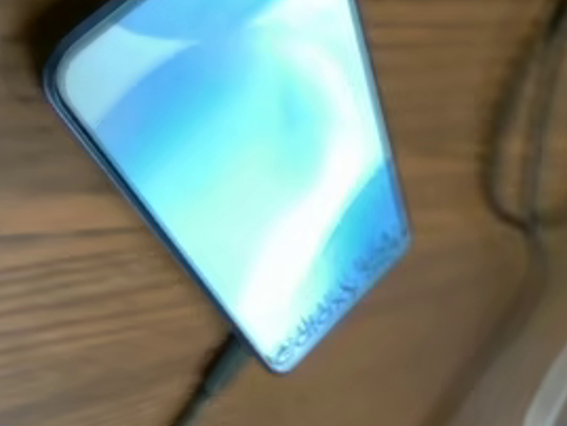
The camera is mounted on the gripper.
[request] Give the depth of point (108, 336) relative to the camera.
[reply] Estimated at 20.2 cm.
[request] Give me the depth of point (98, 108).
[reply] About 14.2 cm.
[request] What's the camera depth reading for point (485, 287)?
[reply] Point (485, 287) sits about 37.2 cm away.
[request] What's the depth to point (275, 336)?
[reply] It's 23.4 cm away.
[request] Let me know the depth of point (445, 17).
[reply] Looks like 21.5 cm.
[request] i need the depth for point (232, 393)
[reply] Around 26.3 cm.
